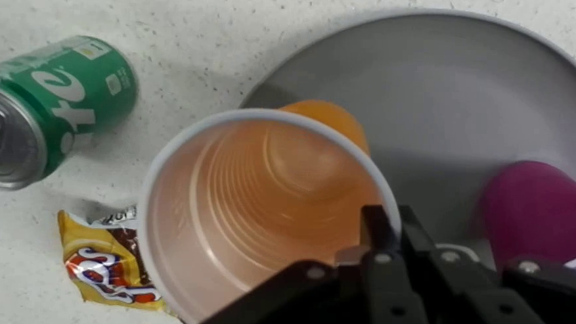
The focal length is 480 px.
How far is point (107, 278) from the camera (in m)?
0.337
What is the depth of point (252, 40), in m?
0.289
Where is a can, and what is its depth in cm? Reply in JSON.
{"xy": [24, 110], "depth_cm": 21.1}
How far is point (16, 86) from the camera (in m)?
0.213
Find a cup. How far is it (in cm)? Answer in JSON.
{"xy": [263, 177], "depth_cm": 22.3}
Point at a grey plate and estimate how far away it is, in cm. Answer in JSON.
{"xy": [471, 98], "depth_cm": 28.9}
